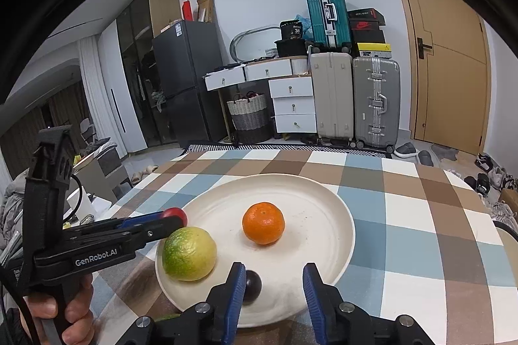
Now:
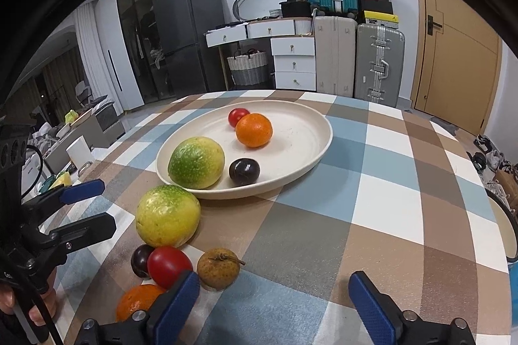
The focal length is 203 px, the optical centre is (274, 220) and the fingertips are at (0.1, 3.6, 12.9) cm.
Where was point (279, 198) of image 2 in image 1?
[298, 317]
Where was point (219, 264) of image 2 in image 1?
out of view
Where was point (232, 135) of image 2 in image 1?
[237, 222]
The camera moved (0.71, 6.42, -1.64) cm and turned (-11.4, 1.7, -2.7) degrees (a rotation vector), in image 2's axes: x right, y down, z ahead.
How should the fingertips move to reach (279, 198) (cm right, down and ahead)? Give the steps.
Same point in image 1: (298, 317)
Lens distortion: too large to triangulate
Depth by eye: about 17.2 cm
Right of the camera = (x - centre x) * depth / focal length = (279 - 274) * 17.2 / 203 = 0.4 cm
Down from the camera = (y - centre y) * depth / focal length = (198 - 220) * 17.2 / 203 = -1.9 cm
Offset = (right, down, depth) - fingertips = (0.4, -1.9, 17.2) - (0.1, 3.6, 12.9) = (0.3, -5.5, 4.3) cm
Would closing now pinch that exact spot? no
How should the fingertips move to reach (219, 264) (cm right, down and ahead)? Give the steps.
Same point in image 1: out of view, so can't triangulate
Depth by eye: about 11.3 cm
Right of the camera = (x - centre x) * depth / focal length = (219 - 274) * 11.3 / 203 = -3.1 cm
Down from the camera = (y - centre y) * depth / focal length = (264 - 220) * 11.3 / 203 = 2.4 cm
Offset = (right, down, depth) - fingertips = (-3.1, 2.4, 11.3) - (0.1, 3.6, 12.9) = (-3.2, -1.2, -1.6) cm
Would closing now pinch that exact spot? maybe
